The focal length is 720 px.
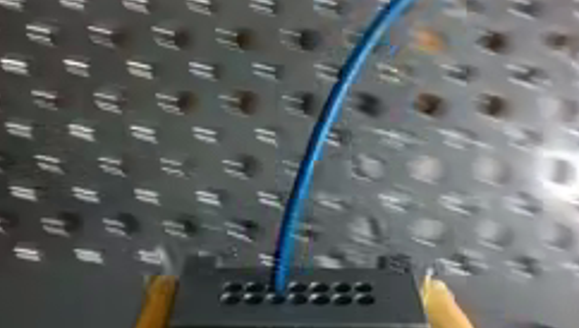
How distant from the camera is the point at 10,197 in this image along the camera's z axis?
0.769 feet

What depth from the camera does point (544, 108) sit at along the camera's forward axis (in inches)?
9.00

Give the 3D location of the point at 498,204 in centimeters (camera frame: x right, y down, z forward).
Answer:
(6.7, 1.3, 23.0)

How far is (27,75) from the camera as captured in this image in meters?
0.232

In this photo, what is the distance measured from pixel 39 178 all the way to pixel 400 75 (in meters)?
0.121

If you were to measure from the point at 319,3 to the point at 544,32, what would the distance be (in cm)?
7.1

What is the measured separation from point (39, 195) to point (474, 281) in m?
0.144

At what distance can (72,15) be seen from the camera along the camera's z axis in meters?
0.231

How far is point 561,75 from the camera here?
22.8cm

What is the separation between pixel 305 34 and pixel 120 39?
2.30 inches

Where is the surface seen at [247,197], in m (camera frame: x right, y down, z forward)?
(-0.014, 0.011, 0.232)

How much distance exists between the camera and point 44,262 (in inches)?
9.27

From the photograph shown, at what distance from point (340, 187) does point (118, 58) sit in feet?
0.269

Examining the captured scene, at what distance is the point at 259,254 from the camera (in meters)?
0.233

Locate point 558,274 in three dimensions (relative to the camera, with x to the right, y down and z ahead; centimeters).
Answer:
(8.6, 3.5, 23.1)

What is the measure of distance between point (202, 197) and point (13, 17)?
8.2cm

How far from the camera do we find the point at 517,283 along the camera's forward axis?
231mm

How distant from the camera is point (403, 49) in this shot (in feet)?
0.750
